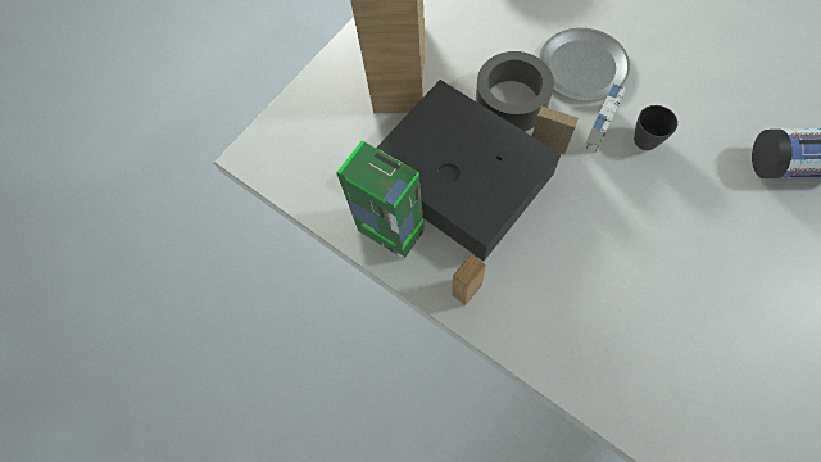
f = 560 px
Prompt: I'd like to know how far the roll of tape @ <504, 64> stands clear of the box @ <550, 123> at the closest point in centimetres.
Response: 1 centimeter

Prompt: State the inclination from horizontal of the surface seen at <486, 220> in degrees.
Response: 0°

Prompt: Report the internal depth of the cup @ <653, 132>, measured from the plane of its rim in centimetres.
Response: 4 centimeters

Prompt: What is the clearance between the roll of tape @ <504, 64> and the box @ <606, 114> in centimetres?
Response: 7 centimeters

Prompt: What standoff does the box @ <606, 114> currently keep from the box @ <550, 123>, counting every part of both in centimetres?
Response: 2 centimeters

